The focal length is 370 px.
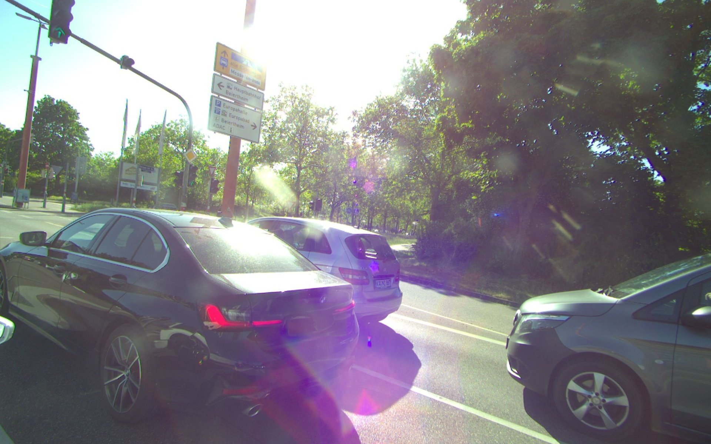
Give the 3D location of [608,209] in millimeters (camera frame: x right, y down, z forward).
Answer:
(10171, -875, 14805)

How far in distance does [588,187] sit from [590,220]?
4.48ft

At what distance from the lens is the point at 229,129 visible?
12.9 metres

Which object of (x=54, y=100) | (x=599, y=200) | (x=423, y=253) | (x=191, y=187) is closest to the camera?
(x=191, y=187)

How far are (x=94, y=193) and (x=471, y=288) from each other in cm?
6708

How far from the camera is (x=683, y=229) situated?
13.5 metres

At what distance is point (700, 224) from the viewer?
1350cm

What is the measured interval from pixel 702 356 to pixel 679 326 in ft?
0.90

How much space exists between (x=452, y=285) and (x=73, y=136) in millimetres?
62780

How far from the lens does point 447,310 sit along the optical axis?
8589 mm

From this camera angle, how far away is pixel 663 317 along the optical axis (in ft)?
10.2

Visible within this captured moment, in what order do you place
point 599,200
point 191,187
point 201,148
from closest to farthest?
point 191,187 → point 599,200 → point 201,148

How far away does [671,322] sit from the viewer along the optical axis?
311 centimetres

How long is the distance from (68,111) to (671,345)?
69.6m

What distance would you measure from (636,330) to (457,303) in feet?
21.6

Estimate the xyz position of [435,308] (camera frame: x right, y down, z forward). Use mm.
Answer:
(1857, 1745, 8668)

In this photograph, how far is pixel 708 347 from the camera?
114 inches

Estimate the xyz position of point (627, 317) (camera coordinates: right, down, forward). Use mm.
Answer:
(2403, 735, 3248)

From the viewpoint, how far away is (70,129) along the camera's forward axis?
54.2 metres

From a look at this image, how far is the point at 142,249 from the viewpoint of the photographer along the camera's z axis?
2.85m

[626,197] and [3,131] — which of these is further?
[3,131]

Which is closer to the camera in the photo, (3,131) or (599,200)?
(599,200)

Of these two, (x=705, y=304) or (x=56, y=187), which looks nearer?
(x=705, y=304)
